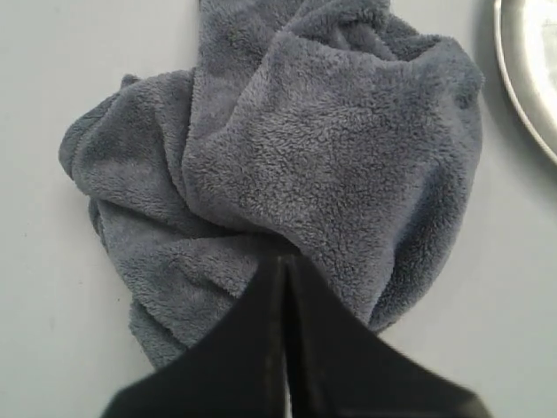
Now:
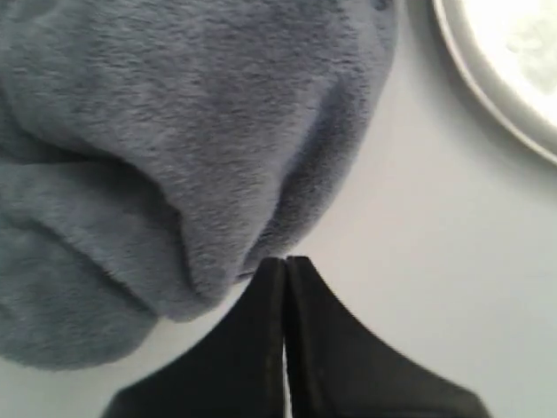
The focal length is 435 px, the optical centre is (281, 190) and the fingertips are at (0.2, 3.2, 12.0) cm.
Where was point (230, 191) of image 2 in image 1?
[359, 252]
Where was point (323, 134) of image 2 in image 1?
[428, 207]
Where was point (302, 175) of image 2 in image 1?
[413, 243]
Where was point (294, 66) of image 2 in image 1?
[402, 156]
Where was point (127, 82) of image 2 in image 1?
[277, 174]
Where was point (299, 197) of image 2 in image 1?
[412, 262]
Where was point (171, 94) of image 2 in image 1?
[310, 181]
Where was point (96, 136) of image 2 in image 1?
[254, 214]
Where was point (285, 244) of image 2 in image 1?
[403, 305]
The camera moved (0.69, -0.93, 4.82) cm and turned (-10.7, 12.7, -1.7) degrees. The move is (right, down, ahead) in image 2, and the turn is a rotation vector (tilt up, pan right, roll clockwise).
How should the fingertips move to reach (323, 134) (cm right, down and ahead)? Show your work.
Match in image 1: (428, 207)
Lens distortion: small
Corrected for the turn = (428, 207) rotated by (10.7, -12.7, 1.7) degrees = (328, 129)
Parallax in x = 328 − 323 = 5 px, too small to triangulate
Depth by eye ≈ 18.7 cm
Right of the camera = (x − centre x) × depth / focal length = (323 − 281) × 18.7 / 435 = 1.8 cm
Down from the camera = (y − centre y) × depth / focal length = (134 − 190) × 18.7 / 435 = -2.4 cm
From the fingertips = (right, down, depth) − fingertips = (1.8, -2.4, 18.7) − (0.2, 3.2, 12.0) = (1.6, -5.6, 6.7) cm
Between the fingers? no
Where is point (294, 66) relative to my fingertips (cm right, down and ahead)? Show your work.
Match in image 1: (402, 156)
Lens distortion: small, but the point shifts too little to triangulate reliably
Depth by eye ≈ 14.8 cm
Right of the camera = (x − centre x) × depth / focal length = (294 − 281) × 14.8 / 435 = 0.4 cm
Down from the camera = (y − centre y) × depth / focal length = (66 − 190) × 14.8 / 435 = -4.2 cm
From the fingertips = (right, down, depth) − fingertips = (0.4, -4.2, 14.8) − (0.2, 3.2, 12.0) = (0.2, -7.4, 2.8) cm
Between the fingers? no
